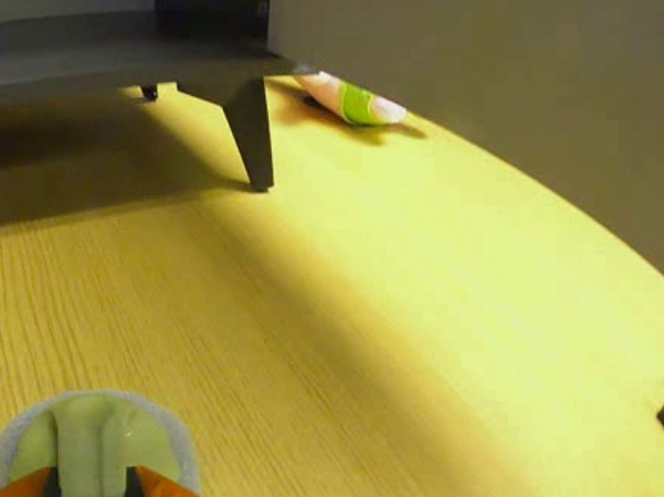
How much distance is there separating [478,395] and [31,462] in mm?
243

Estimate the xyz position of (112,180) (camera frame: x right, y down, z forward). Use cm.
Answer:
(-17.5, -6.4, 36.3)

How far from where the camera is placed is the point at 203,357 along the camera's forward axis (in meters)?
0.244

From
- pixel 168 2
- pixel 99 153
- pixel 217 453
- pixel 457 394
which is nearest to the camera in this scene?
pixel 217 453

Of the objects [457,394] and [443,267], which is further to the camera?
[443,267]

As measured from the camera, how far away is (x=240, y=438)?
0.211m

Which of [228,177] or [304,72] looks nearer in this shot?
[304,72]

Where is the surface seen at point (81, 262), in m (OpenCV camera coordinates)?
(-0.155, 0.011, 0.275)

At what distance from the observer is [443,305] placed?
33.6 cm

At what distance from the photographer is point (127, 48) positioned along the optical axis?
289 millimetres

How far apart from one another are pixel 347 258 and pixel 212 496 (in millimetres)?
208

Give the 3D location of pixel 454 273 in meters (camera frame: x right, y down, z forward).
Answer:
(0.097, 0.021, 0.372)

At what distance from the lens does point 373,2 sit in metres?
0.244

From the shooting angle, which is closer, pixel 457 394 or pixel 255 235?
pixel 457 394

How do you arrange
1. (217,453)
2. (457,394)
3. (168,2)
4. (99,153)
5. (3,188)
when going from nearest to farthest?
(217,453), (457,394), (3,188), (99,153), (168,2)

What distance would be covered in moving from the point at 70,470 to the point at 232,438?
0.105 m

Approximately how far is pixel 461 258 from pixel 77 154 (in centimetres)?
34.7

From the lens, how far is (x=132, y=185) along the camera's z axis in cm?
36.2

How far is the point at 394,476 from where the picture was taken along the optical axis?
218 mm

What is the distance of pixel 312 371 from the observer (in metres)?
0.258

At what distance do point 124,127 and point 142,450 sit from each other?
411 mm

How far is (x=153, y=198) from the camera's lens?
1.161 ft

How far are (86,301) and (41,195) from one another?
13.6cm
